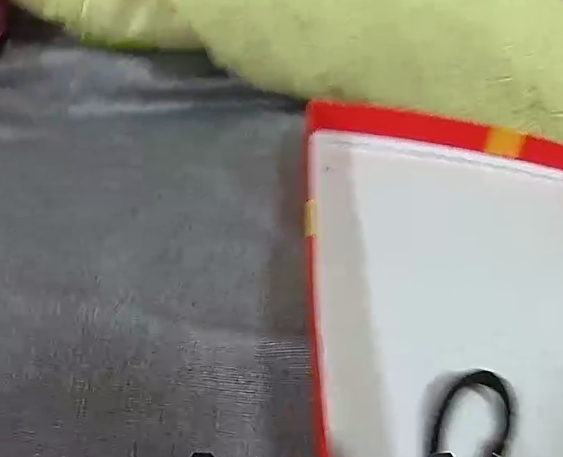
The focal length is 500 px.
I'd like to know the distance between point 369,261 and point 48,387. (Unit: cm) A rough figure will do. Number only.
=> 16
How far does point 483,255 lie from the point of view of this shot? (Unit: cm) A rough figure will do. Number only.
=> 25
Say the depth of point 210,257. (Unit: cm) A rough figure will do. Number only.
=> 24
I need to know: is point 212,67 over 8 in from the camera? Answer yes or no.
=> yes
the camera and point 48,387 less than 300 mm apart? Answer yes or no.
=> yes
